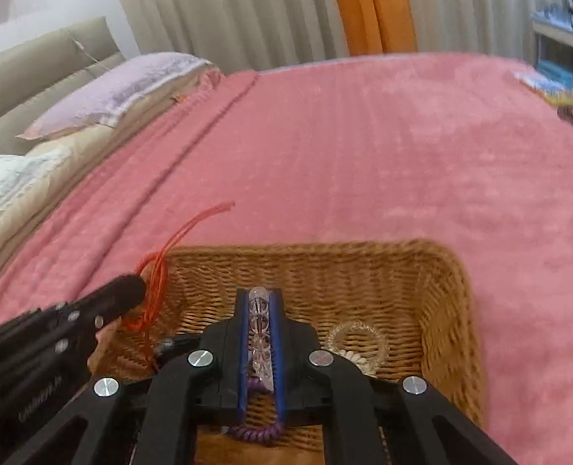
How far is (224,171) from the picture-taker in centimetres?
52.2

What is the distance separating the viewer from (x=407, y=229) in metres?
0.318

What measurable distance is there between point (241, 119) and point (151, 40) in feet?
5.319

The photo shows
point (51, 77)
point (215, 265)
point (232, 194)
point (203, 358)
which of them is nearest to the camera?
point (203, 358)

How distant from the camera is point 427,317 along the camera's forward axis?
219 mm

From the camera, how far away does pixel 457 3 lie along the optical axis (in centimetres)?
113.7

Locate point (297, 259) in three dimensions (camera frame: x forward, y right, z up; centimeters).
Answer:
(25.4, 0.9, -2.2)

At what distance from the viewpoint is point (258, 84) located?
0.990m

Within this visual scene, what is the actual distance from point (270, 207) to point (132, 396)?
0.352 m

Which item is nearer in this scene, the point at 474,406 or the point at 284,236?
the point at 474,406

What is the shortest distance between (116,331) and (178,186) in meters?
0.349

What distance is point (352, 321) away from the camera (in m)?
0.246

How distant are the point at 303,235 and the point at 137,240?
0.255 meters

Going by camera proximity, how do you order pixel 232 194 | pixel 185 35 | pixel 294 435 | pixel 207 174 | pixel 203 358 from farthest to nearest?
pixel 185 35 > pixel 207 174 > pixel 232 194 > pixel 294 435 > pixel 203 358

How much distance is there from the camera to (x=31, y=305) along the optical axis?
34.0cm

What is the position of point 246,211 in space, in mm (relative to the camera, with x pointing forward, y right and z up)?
(412, -54, 29)

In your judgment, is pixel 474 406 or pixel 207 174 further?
pixel 207 174

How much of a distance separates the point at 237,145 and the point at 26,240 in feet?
1.599

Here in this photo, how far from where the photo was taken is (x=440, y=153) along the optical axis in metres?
0.416

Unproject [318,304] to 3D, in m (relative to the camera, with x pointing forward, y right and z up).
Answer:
(0.263, 0.029, -0.064)

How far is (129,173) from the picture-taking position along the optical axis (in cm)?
60.3

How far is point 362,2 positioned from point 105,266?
5.720 ft

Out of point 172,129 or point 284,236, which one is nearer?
point 284,236
